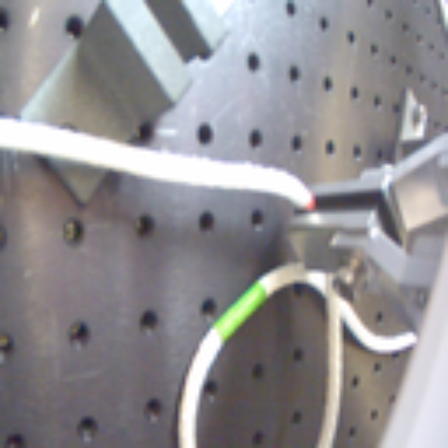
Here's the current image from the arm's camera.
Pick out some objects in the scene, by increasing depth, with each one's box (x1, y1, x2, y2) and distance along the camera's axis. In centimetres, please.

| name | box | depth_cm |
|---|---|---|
| gray metal block | [80, 0, 189, 119] | 8.9 |
| small metal bracket | [21, 0, 224, 203] | 9.7 |
| gray metal block | [147, 0, 224, 60] | 9.8 |
| gray metal block | [21, 46, 133, 203] | 10.0 |
| small metal bracket | [396, 88, 427, 161] | 22.4 |

